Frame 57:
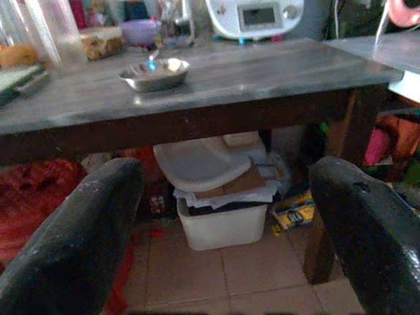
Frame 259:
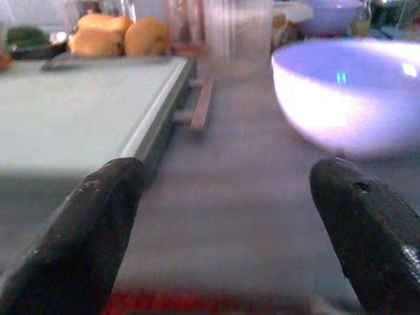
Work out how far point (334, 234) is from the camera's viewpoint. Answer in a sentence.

Measured from the camera, point (334, 234) is 8.2 centimetres away.

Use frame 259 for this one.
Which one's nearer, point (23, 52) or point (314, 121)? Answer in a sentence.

Comparing how far point (23, 52) and point (314, 121) are from the camera, the nearer is point (314, 121).

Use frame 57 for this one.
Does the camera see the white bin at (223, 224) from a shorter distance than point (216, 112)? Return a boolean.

false

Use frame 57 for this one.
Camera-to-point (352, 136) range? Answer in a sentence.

The camera is separated from point (352, 136) by 51.8 centimetres.

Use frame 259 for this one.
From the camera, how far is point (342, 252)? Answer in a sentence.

Point (342, 252) sits 7.7 centimetres from the camera.

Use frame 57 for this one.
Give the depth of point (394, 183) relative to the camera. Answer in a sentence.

From where the picture was taken, point (394, 183) is about 84.6 centimetres away.

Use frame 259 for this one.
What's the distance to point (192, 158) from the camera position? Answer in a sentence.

The camera is separated from point (192, 158) by 20.9 centimetres.

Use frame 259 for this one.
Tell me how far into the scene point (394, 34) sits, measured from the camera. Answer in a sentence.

Along the camera's viewing axis, point (394, 34) is 46.4 centimetres out.

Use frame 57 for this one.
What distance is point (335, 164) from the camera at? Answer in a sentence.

As far as I can tell, point (335, 164) is 9.0 centimetres from the camera.

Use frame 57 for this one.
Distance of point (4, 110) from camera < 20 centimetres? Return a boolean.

false

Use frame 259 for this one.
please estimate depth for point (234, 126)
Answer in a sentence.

Point (234, 126) lies at roughly 24.3 centimetres from the camera.

